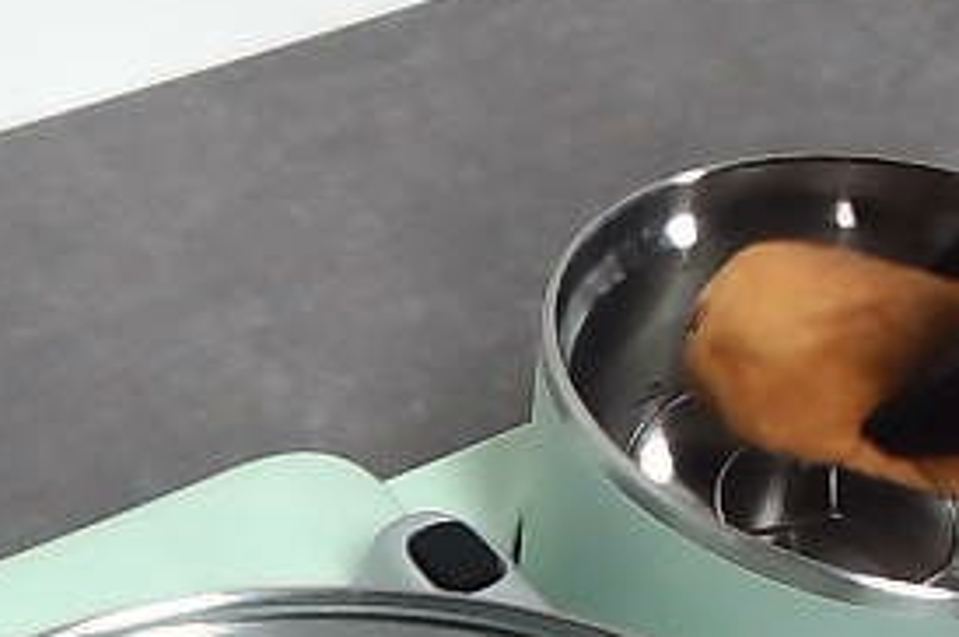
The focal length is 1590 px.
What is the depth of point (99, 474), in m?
0.54
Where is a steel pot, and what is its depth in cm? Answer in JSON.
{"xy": [855, 617], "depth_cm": 32.6}
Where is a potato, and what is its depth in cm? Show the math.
Pixel: (820, 355)
Edges: (856, 470), (905, 266)
Size in pixels = √((905 − 856)² + (470 − 266)²) = 210 px
True size ≈ 4.8 cm
Depth = focal length × true size ÷ size in pixels = 1590 × 4.8 ÷ 210 = 36.3 cm
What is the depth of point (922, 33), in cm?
73.5
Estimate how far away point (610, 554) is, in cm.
35.7
